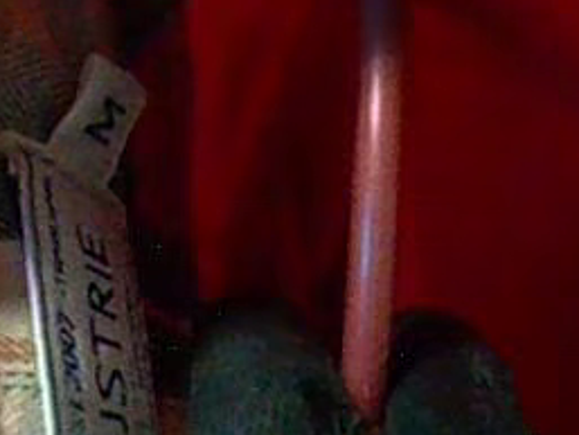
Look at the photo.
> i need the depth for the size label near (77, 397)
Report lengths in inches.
3 inches
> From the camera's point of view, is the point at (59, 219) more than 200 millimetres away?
no
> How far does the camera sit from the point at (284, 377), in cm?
8 centimetres
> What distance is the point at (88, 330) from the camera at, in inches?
3 inches
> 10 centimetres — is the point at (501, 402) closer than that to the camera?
yes
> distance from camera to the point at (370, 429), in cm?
8 centimetres
